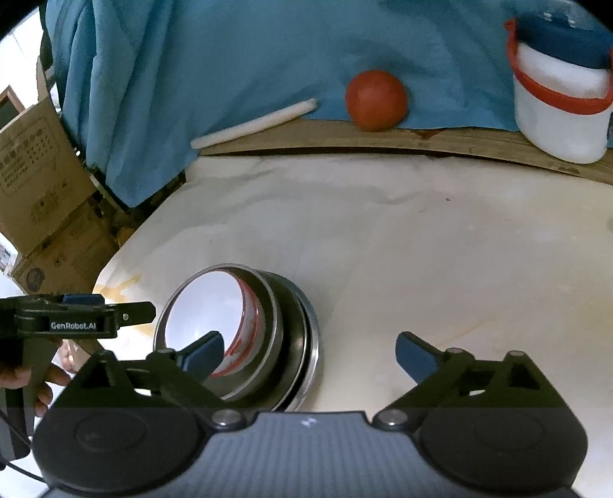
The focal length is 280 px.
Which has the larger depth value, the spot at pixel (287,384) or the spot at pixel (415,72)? The spot at pixel (415,72)
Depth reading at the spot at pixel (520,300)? Approximately 190 millimetres
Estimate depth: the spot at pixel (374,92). Approximately 252 millimetres
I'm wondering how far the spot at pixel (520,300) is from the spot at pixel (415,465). Approximately 219 millimetres
